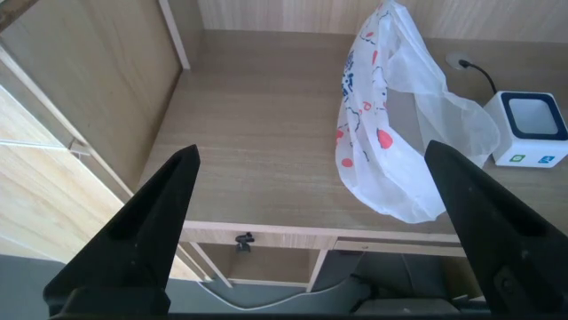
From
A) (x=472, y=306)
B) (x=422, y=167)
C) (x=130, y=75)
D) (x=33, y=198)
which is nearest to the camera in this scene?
(x=422, y=167)

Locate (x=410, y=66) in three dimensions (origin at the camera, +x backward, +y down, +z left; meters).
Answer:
(-0.531, -0.184, -0.234)

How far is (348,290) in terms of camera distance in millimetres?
1027

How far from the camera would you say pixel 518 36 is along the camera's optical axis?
641 millimetres

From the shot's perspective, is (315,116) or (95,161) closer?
(95,161)

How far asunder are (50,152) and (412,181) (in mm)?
455

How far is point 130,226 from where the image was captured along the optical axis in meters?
0.086

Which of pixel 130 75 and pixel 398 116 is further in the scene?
pixel 398 116

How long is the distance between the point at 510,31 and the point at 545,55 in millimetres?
92

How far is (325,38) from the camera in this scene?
65.7 centimetres

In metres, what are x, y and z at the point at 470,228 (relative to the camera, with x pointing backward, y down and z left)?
(-0.096, 0.020, -0.062)

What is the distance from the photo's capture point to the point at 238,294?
1.022 meters

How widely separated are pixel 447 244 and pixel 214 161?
1.309 ft

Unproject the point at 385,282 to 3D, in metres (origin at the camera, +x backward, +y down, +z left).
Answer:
(-1.039, 0.405, -0.367)

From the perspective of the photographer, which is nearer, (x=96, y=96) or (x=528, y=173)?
(x=96, y=96)

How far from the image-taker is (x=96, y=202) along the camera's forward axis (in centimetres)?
48.2

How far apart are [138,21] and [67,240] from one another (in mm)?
563

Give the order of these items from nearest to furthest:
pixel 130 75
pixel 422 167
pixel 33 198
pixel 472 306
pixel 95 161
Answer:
pixel 422 167, pixel 95 161, pixel 130 75, pixel 33 198, pixel 472 306

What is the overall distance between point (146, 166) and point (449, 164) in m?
0.451

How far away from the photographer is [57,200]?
1.622ft

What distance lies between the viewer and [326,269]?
3.433 feet

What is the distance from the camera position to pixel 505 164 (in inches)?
18.49

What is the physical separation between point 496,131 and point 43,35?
22.50 inches
